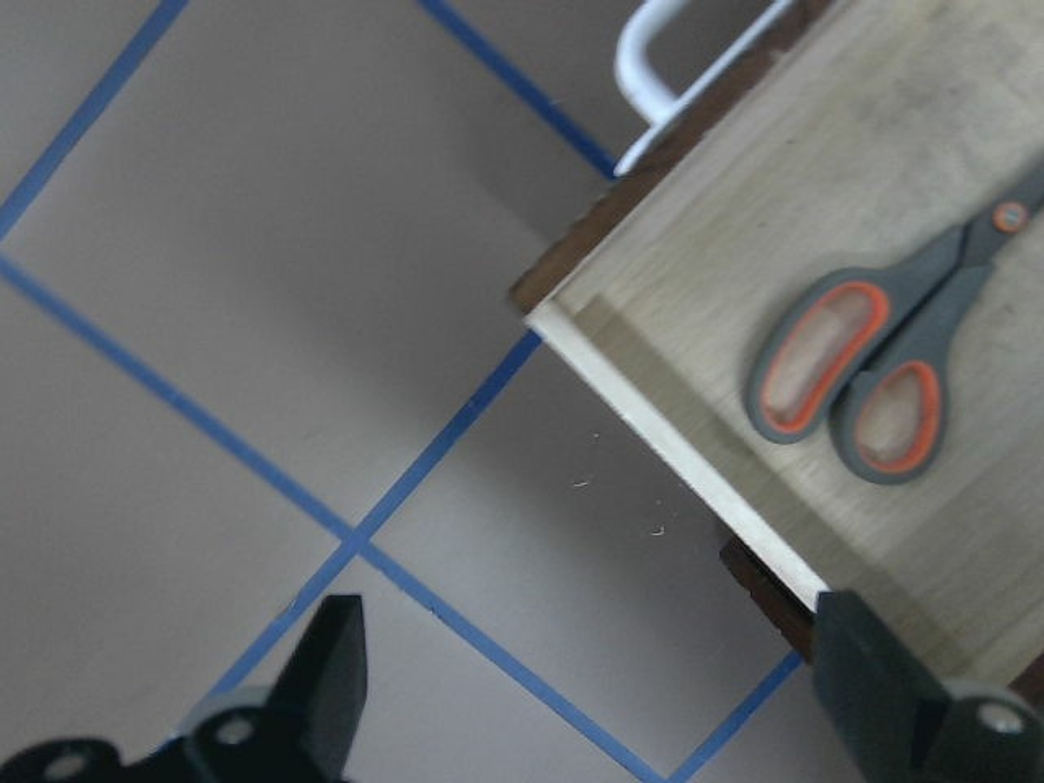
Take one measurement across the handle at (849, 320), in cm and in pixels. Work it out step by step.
True size: about 3.7 cm
Edges: (811, 287), (878, 345)
Apparent size = sqrt((878 - 811)^2 + (345 - 287)^2) = 89 px
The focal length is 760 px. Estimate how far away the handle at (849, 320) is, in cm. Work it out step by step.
Depth = focal length * true size / apparent size = 760 * 3.7 / 89 = 31.6 cm
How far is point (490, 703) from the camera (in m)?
0.410
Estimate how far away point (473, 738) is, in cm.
41.3
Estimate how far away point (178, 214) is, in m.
0.364
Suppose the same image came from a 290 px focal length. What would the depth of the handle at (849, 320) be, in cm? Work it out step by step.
Depth = focal length * true size / apparent size = 290 * 3.7 / 89 = 12.1 cm
